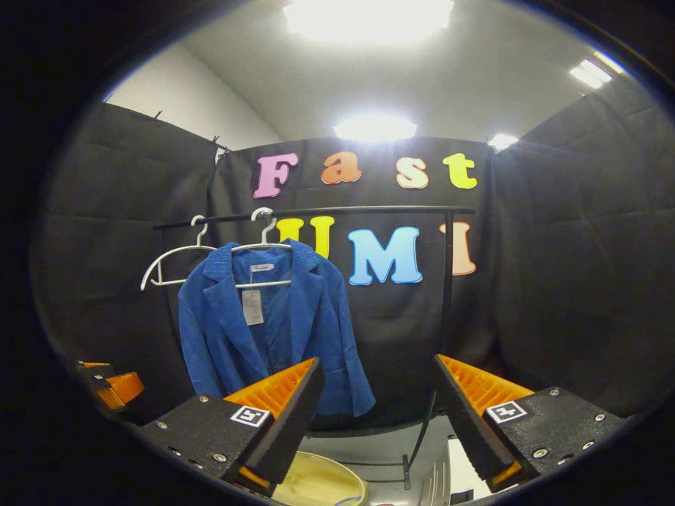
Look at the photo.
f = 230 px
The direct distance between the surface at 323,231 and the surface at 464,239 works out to 742 mm.
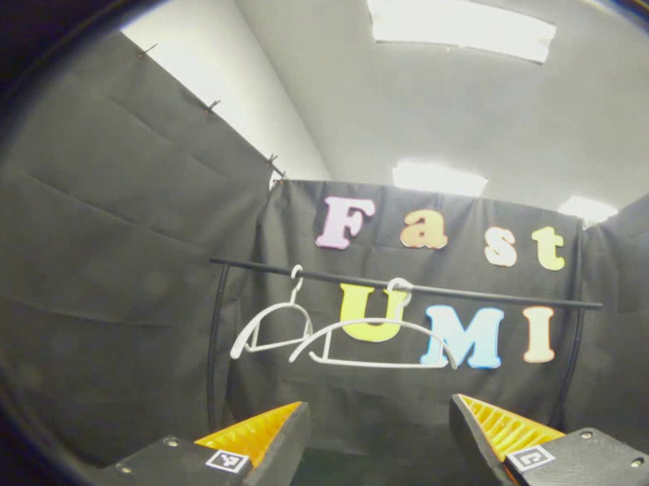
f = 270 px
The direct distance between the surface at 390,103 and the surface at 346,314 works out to 2011 mm.
